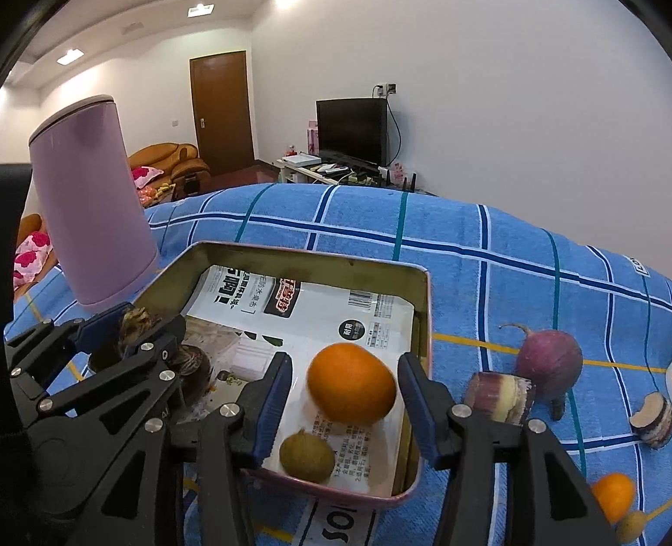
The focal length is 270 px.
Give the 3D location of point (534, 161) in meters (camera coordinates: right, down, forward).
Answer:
(0.857, -0.509, 0.855)

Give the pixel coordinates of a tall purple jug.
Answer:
(92,199)

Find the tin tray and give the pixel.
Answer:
(421, 321)

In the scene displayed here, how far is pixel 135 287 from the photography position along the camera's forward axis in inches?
9.63

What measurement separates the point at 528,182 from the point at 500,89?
45.6 cm

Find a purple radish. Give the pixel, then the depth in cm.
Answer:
(549, 364), 11.3 cm

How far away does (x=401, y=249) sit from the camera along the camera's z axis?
0.747ft

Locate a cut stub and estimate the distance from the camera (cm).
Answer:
(499, 397), 10.9 cm

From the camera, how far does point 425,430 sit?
6.8 cm

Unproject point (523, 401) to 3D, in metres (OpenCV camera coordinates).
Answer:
(0.098, 0.066, 0.103)

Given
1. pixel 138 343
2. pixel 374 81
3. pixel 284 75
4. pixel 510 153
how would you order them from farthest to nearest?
1. pixel 284 75
2. pixel 374 81
3. pixel 510 153
4. pixel 138 343

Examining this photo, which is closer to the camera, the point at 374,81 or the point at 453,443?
the point at 453,443

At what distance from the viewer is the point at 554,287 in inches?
7.11

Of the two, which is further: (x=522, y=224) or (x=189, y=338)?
(x=522, y=224)

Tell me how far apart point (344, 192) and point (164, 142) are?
425.9 centimetres

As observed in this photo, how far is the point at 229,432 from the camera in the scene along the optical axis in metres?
0.063

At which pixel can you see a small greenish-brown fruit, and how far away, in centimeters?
(306,456), 10.1 centimeters

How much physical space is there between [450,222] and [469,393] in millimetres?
156

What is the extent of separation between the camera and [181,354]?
0.143 meters

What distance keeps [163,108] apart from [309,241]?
433.2cm

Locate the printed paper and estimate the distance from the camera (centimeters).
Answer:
(323,312), 20.6 centimeters

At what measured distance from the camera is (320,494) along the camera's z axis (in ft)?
0.242

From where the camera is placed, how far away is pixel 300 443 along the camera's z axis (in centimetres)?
10.6
